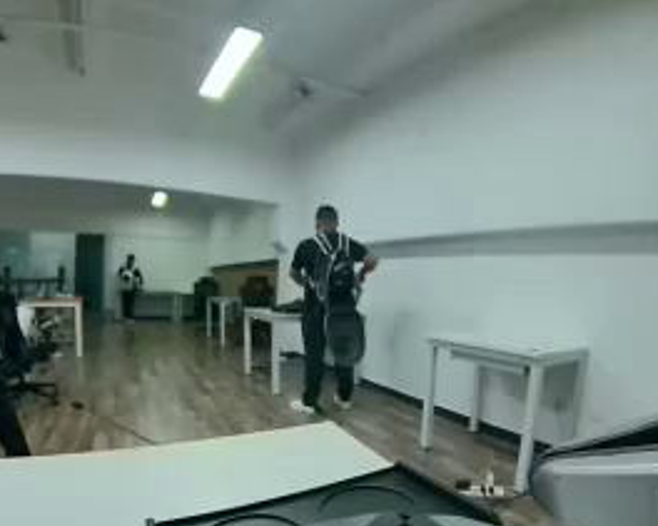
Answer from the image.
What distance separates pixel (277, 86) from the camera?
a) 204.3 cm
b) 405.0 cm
b)
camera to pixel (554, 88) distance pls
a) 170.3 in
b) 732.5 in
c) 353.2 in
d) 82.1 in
d)
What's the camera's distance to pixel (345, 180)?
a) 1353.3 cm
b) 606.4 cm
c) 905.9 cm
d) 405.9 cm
d)
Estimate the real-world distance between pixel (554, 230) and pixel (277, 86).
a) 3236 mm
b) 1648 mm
a)
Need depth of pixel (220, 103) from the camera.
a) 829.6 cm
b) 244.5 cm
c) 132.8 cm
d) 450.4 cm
d)
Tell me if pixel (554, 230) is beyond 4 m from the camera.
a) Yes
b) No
b)
